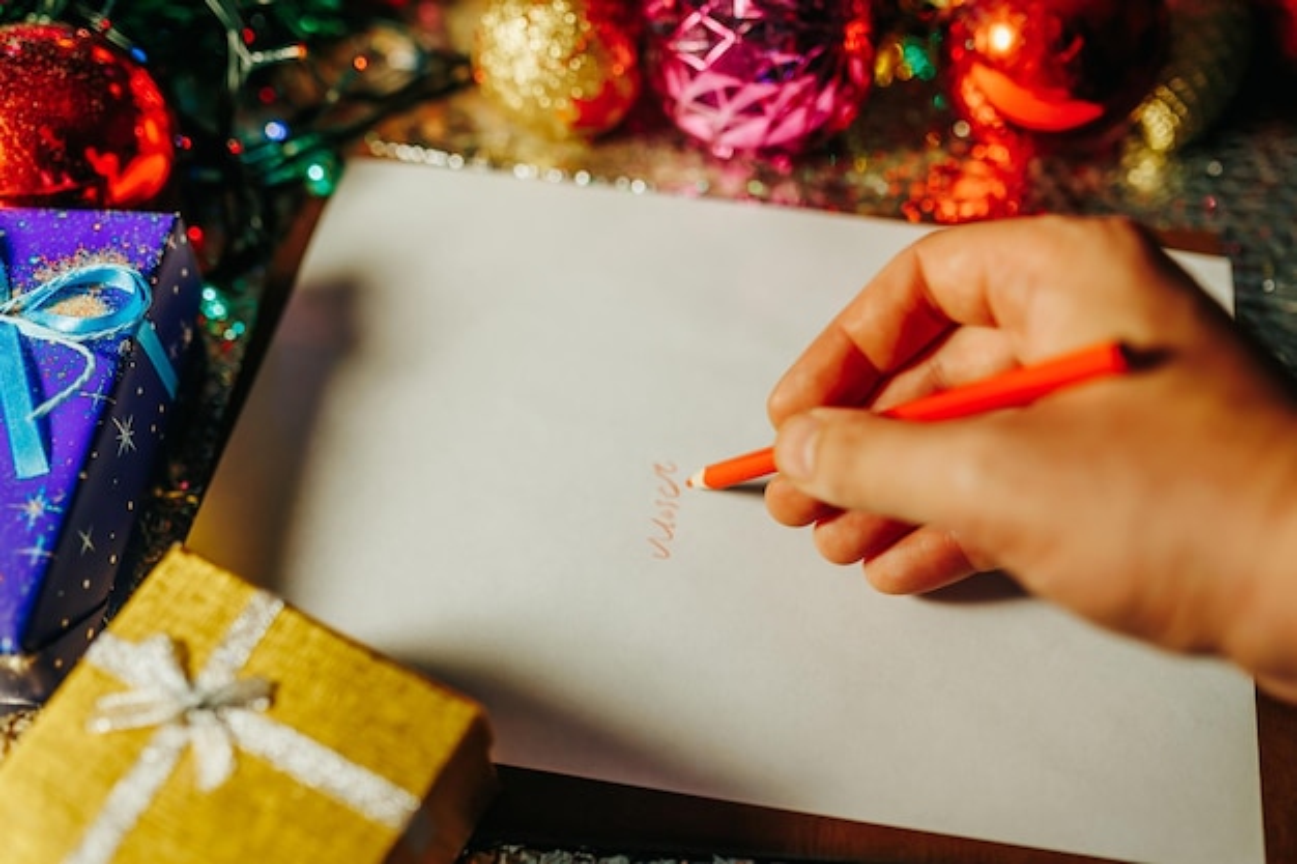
Query: I'd like to know the distance between the red pencil at (954, 405) and the spot at pixel (1016, 523).
Result: 53 millimetres
Query: which is deeper the spot at pixel (1105, 699) or the spot at pixel (303, 204)
Result: The spot at pixel (303, 204)
Query: What's the z-distance of the red pencil at (954, 405) from the camera?
Result: 523 millimetres
Query: The spot at pixel (1016, 523) closer than the spot at pixel (991, 726)? Answer yes or no.
Result: Yes
